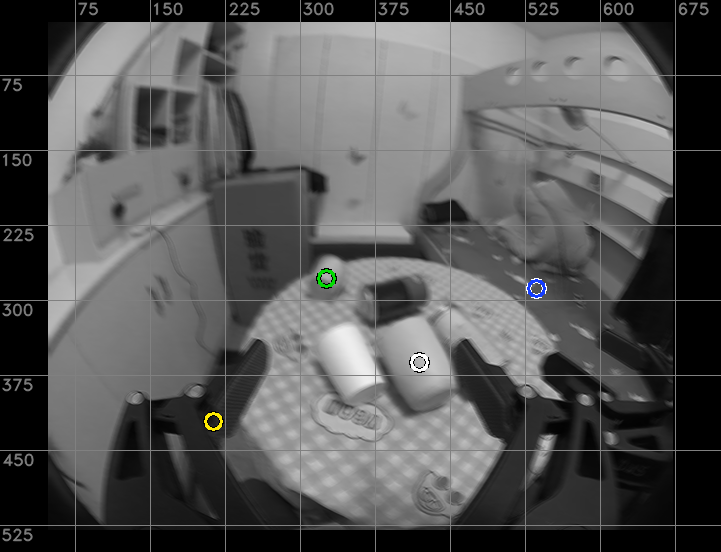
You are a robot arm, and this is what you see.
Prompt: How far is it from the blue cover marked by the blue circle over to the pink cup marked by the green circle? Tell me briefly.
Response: 119.0 centimetres

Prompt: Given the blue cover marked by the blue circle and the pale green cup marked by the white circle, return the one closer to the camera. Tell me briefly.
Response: The pale green cup is closest.

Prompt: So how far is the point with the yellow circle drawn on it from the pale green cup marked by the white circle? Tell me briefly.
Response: Around 24.0 centimetres.

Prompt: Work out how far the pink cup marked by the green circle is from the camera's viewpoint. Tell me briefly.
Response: I'd say 43.5 centimetres.

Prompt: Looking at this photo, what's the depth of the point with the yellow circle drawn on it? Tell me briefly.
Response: Maybe 5.7 centimetres.

